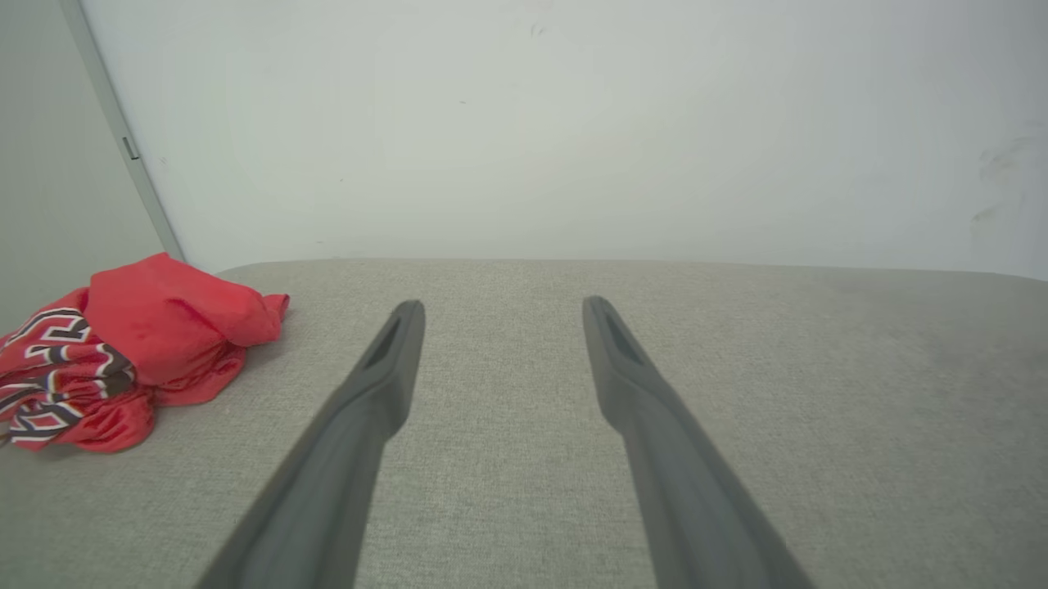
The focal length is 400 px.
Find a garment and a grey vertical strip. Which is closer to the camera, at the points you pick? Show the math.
Garment: pixel (136, 342), depth ≈ 23.2 cm
Grey vertical strip: pixel (161, 218), depth ≈ 68.7 cm
Comparison: 23.2 < 68.7
Closer to the camera: garment
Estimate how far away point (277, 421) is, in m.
0.25
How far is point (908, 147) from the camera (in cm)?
57.7
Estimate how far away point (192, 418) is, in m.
0.26
